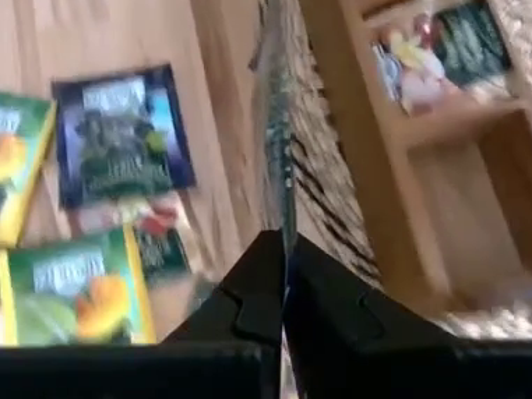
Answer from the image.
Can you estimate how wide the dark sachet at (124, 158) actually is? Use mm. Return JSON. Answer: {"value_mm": 63}
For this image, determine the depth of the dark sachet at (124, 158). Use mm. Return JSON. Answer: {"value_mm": 224}
